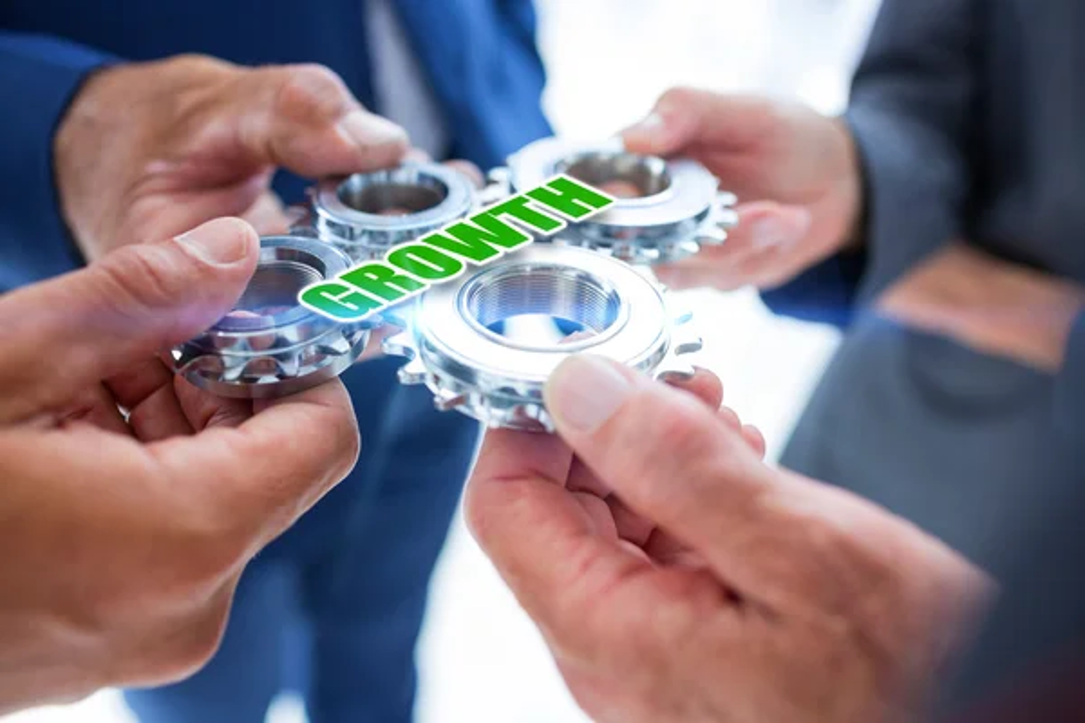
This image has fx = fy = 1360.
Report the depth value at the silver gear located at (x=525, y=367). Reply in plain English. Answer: The silver gear located at (x=525, y=367) is at a depth of 28.5 centimetres.
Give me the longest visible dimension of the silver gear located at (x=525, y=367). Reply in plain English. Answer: The true length of the silver gear located at (x=525, y=367), not its pixel size, is 6.7 centimetres.
